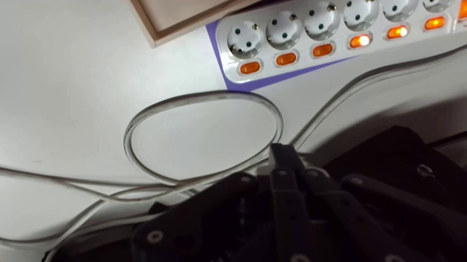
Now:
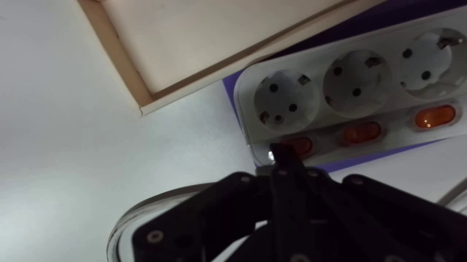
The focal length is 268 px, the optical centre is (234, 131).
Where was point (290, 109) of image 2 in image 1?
[247, 45]
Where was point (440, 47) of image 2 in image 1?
[328, 10]
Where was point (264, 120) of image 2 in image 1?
[232, 52]
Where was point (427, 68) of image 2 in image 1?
[321, 22]
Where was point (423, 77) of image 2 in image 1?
[319, 27]
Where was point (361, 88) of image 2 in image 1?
[287, 32]
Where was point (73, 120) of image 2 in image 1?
[97, 50]
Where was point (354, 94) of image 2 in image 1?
[283, 36]
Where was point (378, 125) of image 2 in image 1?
[294, 55]
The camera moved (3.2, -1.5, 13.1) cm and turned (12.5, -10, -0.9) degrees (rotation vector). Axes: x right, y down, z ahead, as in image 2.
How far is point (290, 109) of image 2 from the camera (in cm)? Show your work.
In image 1: (247, 45)
Lens distortion: small
With the camera's turn undone = (247, 45) rotated by (-12.5, 10, 0.9) degrees = (294, 106)
Parallax in x = 294 − 290 = 4 px, too small to triangulate
Depth by eye ≈ 18.2 cm
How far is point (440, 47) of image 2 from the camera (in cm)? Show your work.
In image 1: (328, 10)
Lens distortion: small
With the camera's turn undone = (328, 10) rotated by (-12.5, 10, 0.9) degrees = (377, 70)
Parallax in x = 377 − 440 = -63 px
Pixels from centre = 377 − 234 = 143 px
Depth = (focal length × move right − pixels from centre × move ahead) / parallax = (268 × 3.2 − 143 × 13.1) / (-63) = (857.6 − 1873.3) / (-63) = -1015.7 / (-63) = 16.1 cm
